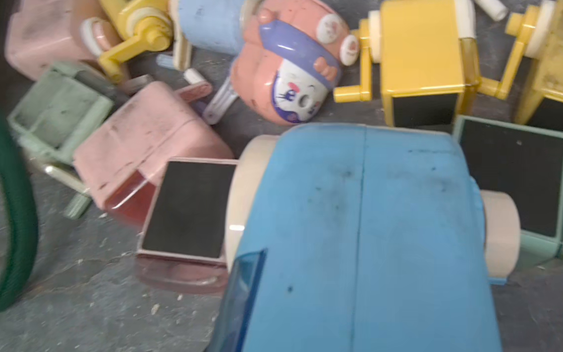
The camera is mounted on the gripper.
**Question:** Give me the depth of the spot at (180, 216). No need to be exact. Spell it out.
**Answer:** Eighteen centimetres

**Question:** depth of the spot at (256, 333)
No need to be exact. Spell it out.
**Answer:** Seven centimetres

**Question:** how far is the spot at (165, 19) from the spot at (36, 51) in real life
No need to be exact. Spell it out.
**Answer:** Ten centimetres

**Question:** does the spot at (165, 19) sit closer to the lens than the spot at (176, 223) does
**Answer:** Nope

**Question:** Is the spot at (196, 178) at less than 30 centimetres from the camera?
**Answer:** Yep

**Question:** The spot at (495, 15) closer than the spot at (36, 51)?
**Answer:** Yep

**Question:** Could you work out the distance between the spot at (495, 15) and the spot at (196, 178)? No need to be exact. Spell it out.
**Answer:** Twenty-three centimetres

